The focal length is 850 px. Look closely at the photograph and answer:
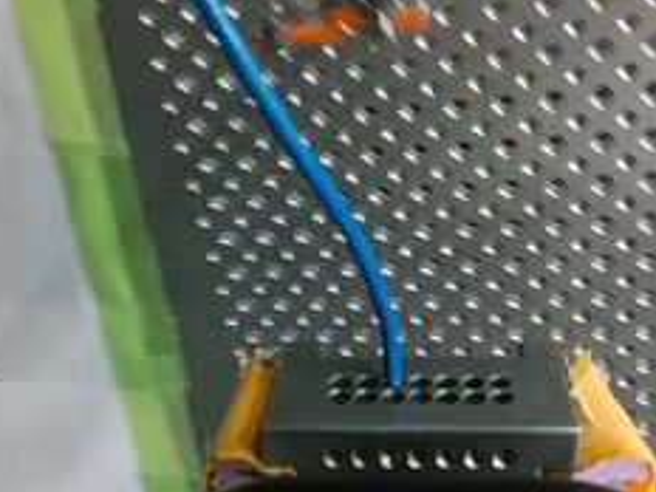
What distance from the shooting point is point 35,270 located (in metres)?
0.477

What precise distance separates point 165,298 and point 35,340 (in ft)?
0.320

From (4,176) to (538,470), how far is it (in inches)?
15.62

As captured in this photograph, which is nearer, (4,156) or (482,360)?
(482,360)

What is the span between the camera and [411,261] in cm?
40.8

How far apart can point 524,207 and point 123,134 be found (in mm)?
191

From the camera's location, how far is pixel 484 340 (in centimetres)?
42.1

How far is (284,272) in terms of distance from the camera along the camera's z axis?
432 millimetres

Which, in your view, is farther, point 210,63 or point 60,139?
point 60,139

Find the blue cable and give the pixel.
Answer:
(281, 131)

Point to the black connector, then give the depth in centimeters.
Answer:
(422,428), 10.8 centimeters

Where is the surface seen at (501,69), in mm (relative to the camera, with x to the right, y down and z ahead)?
(72, -73, 351)

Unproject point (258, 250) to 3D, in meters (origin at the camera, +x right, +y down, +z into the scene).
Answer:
(-0.034, 0.002, 0.428)

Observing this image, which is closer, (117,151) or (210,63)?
(210,63)

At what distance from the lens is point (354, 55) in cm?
36.4

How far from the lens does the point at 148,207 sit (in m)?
0.432

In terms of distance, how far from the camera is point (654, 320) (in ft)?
1.279

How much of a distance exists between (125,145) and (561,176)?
0.672 ft

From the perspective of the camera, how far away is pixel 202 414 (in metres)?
0.496
